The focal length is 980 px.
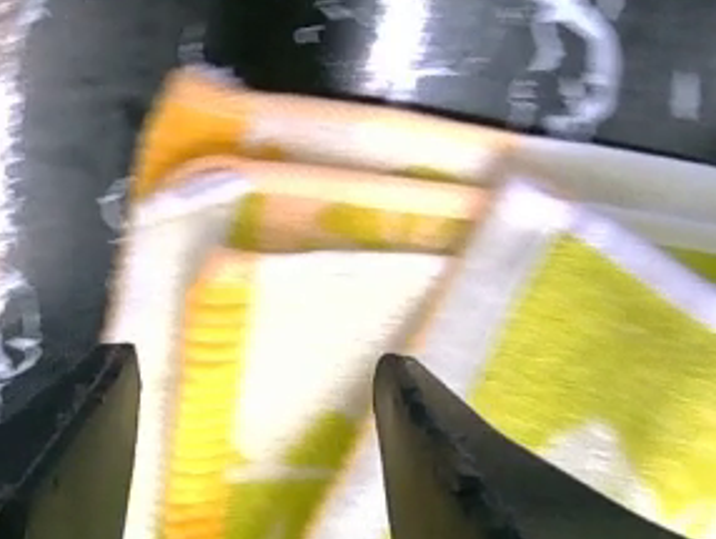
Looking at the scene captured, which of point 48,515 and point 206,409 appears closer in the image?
point 48,515

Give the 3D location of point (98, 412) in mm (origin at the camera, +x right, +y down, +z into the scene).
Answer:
(-31, 17, 114)

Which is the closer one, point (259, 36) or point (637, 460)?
point (259, 36)

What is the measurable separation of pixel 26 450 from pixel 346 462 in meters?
0.13

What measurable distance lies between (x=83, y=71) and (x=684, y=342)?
136 mm

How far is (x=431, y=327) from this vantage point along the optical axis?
211 millimetres

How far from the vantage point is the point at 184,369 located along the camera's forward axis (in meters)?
0.21

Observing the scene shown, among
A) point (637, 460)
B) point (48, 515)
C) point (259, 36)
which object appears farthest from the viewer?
point (637, 460)

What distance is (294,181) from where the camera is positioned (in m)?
0.20

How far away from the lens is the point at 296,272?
8.07 inches

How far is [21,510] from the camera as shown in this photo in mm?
83

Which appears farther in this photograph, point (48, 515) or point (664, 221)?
point (664, 221)

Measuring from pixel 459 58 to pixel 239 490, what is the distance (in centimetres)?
10.7

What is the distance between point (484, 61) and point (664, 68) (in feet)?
0.12

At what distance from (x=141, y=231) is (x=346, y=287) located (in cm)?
4.5

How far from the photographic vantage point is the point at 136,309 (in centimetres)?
20.9

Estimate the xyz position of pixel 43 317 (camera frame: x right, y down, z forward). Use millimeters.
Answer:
(-71, 11, 216)

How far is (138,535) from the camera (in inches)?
9.05

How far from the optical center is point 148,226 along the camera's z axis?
20.0 centimetres

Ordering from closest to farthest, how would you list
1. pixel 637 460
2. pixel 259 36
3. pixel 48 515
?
pixel 48 515 → pixel 259 36 → pixel 637 460

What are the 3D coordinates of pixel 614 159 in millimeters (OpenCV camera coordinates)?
(54, -23, 212)

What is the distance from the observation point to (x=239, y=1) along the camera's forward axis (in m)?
0.19

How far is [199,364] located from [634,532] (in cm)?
13.5
